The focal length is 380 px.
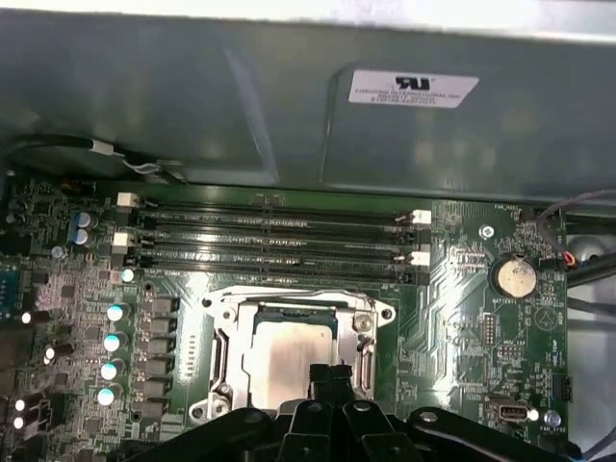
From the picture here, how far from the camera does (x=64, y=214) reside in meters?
0.206

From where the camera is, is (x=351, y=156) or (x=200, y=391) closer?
(x=351, y=156)

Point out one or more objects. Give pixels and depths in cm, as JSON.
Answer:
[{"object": "cpu", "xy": [290, 355], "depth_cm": 18.9}]

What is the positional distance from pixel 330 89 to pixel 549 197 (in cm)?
15.6

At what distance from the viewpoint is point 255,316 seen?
19.4 cm

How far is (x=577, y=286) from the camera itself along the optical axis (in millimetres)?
217

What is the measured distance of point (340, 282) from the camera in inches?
7.88

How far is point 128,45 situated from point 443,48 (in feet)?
0.231

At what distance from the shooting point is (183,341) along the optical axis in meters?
0.197

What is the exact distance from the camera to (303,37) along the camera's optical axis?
0.258 ft

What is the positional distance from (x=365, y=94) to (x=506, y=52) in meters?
0.035

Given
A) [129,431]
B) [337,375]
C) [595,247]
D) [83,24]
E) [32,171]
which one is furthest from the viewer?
[595,247]

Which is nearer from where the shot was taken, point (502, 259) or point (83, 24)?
point (83, 24)

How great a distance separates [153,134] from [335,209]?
96mm

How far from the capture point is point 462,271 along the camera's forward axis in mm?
202

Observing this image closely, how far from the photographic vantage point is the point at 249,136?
0.142 m

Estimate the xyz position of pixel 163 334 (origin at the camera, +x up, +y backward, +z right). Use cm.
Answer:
(-5.1, -19.7, -7.4)

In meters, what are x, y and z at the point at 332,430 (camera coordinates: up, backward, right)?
(-0.053, -0.103, 0.007)
